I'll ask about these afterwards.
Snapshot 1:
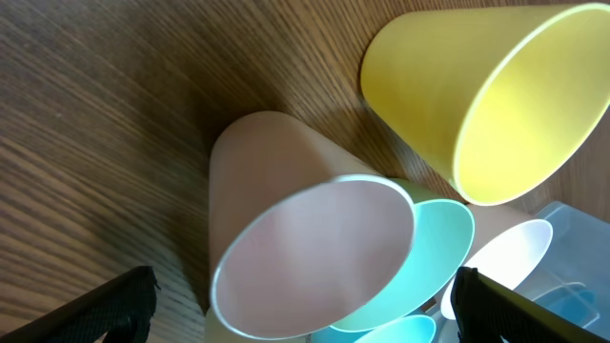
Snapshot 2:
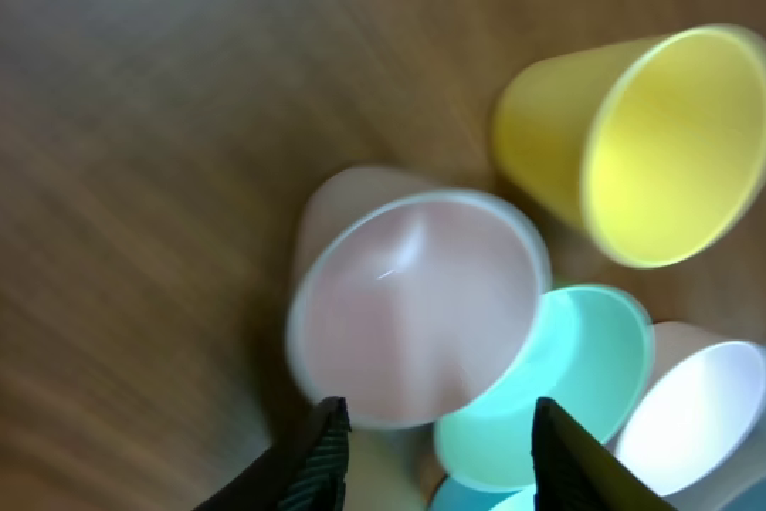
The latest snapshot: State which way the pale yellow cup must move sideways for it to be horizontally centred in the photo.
left
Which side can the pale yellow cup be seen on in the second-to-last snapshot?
right
